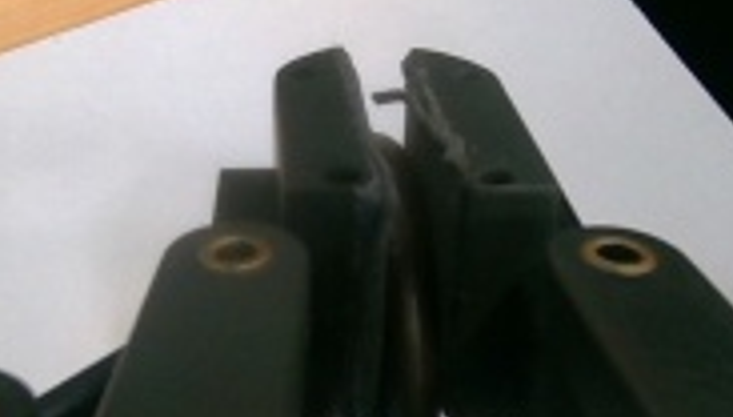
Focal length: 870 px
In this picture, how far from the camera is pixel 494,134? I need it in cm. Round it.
10 centimetres.
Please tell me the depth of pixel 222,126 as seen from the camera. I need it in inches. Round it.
15 inches.
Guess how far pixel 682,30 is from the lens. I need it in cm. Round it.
90 centimetres.
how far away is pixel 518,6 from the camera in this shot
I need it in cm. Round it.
55 centimetres.
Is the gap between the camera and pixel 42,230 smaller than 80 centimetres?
Yep.
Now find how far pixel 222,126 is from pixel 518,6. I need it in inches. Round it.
9 inches.
